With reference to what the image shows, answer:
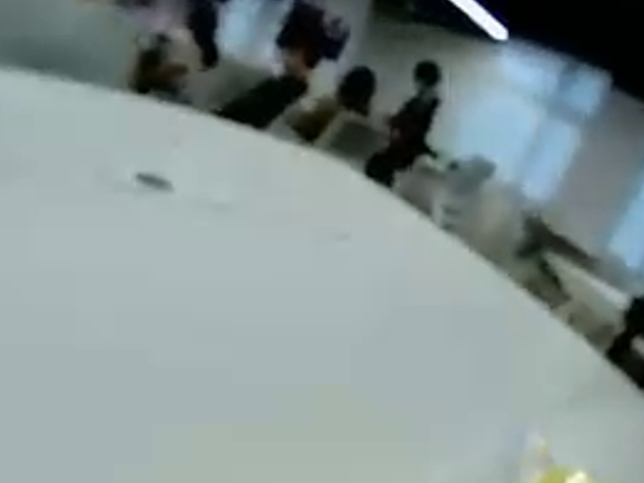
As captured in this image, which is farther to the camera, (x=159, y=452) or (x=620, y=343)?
(x=620, y=343)

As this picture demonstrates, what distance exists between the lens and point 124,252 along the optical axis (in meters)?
0.32

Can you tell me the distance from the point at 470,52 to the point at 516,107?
0.89m

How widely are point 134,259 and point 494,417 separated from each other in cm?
27.4

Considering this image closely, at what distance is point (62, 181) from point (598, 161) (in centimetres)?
485.1

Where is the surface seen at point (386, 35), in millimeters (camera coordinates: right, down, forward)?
(837, -2550, 6009)

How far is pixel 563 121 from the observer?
14.970 feet

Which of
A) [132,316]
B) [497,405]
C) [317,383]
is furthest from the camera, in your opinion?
[497,405]

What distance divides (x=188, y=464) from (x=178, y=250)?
0.20 m

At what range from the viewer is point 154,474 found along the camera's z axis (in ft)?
0.55

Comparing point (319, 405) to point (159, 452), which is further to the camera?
point (319, 405)

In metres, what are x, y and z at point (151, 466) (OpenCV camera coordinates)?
(-0.062, 0.083, 0.170)

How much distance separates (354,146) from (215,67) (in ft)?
3.00

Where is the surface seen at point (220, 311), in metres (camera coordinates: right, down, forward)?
(-0.061, 0.042, 0.304)

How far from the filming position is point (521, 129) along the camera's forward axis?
4.84m

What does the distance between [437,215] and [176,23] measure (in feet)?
6.32

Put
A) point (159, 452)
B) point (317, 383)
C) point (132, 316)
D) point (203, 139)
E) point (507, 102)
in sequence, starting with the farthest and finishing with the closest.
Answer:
point (507, 102) > point (203, 139) > point (317, 383) > point (132, 316) > point (159, 452)

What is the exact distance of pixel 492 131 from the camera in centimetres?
503.1

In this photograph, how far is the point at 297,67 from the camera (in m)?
2.16

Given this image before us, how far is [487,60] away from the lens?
5.19 m

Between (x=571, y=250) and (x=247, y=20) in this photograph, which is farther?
(x=247, y=20)

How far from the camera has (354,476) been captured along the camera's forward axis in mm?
220

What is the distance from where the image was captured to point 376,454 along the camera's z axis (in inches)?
9.54
